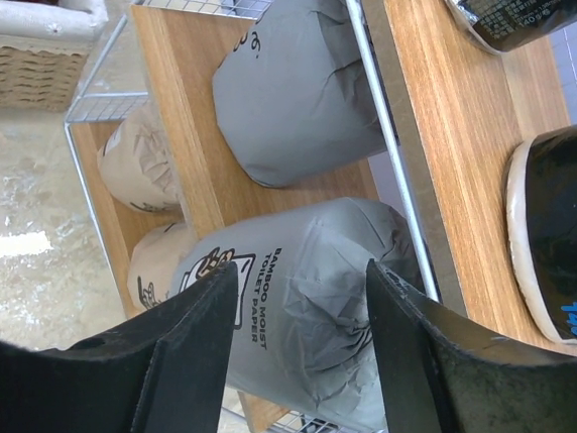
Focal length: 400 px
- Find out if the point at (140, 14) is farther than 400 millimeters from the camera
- Nope.
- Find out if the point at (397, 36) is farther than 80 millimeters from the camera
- Yep.
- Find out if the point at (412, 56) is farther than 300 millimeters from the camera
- Nope.
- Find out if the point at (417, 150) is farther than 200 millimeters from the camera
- Nope.
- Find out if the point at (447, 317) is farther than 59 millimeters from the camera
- Yep.
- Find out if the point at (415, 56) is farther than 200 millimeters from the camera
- Nope.
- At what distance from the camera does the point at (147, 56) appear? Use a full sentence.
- The estimated depth of the point at (147, 56) from the camera is 259 millimeters.
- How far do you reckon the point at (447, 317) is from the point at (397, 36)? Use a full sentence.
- A string stretched from the point at (447, 317) to the point at (397, 36) would measure 96 millimeters.
